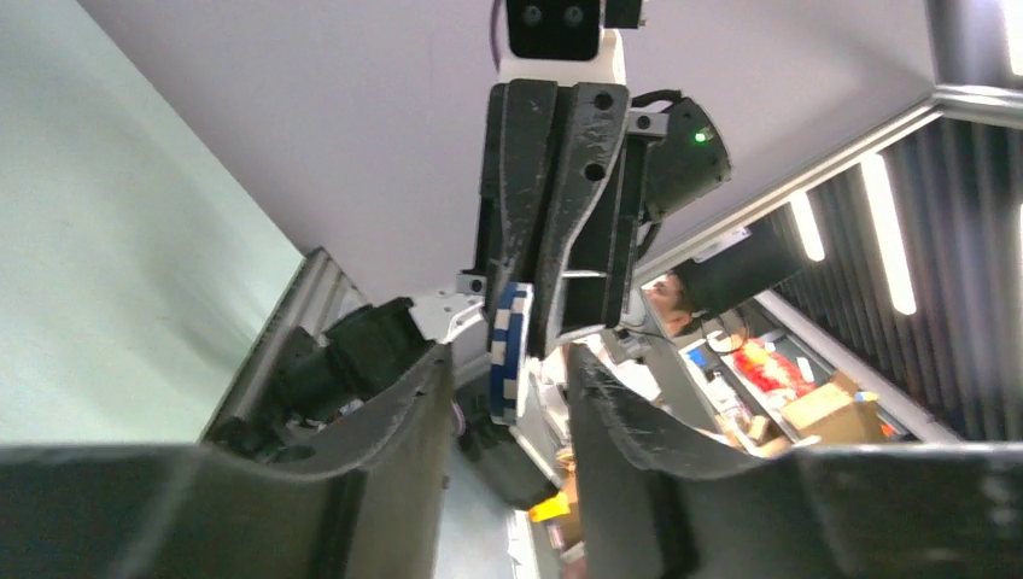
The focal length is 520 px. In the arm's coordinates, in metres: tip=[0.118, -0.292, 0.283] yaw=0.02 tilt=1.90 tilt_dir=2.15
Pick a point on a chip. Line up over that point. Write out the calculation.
Chip: at (512, 350)
Spot straight below the gripper: below the picture
Gap right in the picture ≈ -0.006 m
Gap up in the picture ≈ -0.016 m, after correcting for the viewing angle (in raw pixels, the point is above the landing spot)
Picture right, in the arm's axes = (cos(yaw), sin(yaw)) = (cos(0.02), sin(0.02)) = (1.000, 0.020)
Picture up, in the arm's axes = (-sin(yaw), cos(yaw)) = (-0.020, 1.000)
Move = gap right × picture right + gap up × picture up = -0.006 × (1.000, 0.020) + (-0.016) × (-0.020, 1.000) = (-0.006, -0.016) m
New position = tip + move = (0.118, -0.292) + (-0.006, -0.016) = (0.112, -0.308) m
Length of the move = √((-0.006)² + (-0.016)²) = 0.017 m
Lined up before the move (within 0.02 m)? 0.017 < 0.02, so yes
